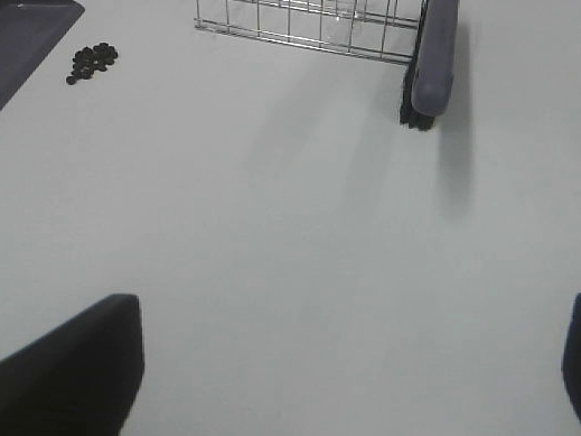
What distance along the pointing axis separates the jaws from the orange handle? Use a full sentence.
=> I'd need a view that shows the orange handle, and this one doesn't.
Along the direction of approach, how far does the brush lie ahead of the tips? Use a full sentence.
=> For the fingertips to be even with the brush, the arm must advance 35.1 cm.
